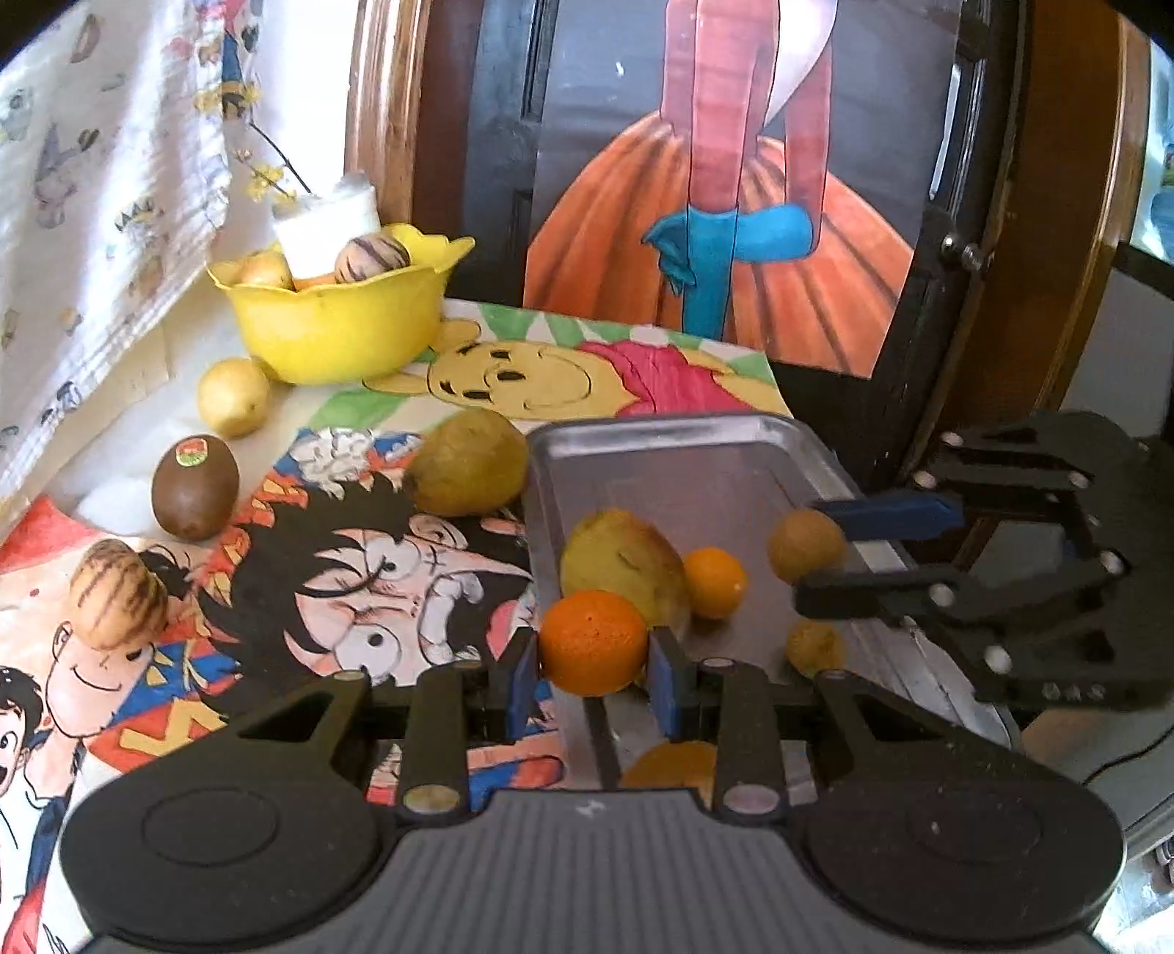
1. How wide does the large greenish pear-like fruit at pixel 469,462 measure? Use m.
0.062
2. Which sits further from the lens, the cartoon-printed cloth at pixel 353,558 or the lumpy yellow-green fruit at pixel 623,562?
cartoon-printed cloth
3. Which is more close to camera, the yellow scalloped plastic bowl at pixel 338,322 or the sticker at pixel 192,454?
sticker
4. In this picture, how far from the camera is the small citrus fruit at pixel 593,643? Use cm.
14.9
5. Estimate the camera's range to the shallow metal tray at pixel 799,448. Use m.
0.354
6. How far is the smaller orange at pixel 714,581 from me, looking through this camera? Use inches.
9.2
